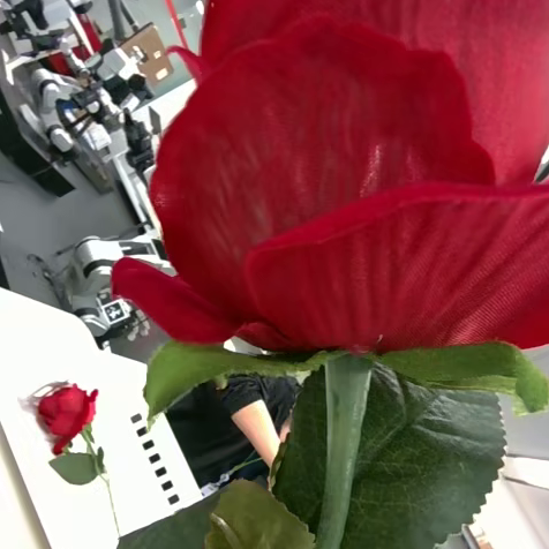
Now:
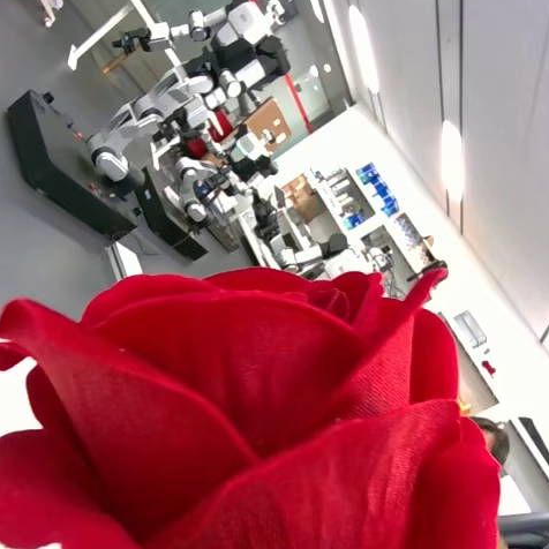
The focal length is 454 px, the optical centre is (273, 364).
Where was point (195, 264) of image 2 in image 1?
[61, 201]
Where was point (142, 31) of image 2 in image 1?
out of view
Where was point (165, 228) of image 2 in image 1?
[21, 153]
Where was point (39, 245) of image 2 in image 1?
out of view
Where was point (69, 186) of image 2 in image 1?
out of view
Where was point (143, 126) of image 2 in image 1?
out of view
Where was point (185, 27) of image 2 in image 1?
out of view
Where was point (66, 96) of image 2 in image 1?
out of view
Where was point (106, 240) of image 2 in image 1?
out of view
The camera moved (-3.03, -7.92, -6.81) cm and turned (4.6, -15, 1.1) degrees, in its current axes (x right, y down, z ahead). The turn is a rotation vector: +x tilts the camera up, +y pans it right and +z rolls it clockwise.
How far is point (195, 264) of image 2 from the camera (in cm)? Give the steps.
In image 1: (61, 201)
Lens distortion: small
Corrected for the turn = (61, 201) rotated by (-4.6, 15, -1.1) degrees = (194, 255)
Shift in y = 255 − 264 = -9 px, too small to triangulate
Estimated depth ≈ 421.4 cm
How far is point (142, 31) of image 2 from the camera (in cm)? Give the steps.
In image 1: out of view, so can't triangulate
Estimated depth ≈ 249.8 cm
